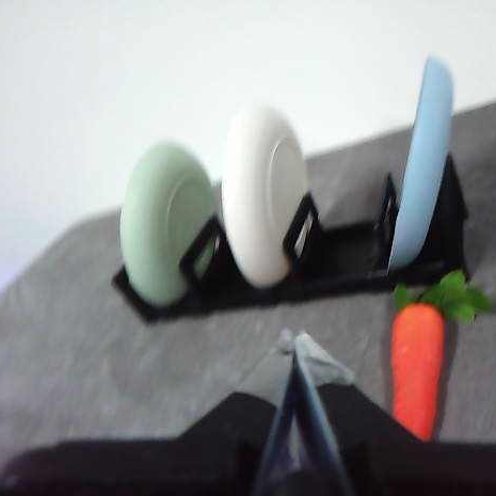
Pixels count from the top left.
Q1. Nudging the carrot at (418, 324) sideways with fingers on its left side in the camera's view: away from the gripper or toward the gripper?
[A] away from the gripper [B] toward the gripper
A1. A

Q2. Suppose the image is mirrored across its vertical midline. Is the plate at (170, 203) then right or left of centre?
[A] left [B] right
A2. B

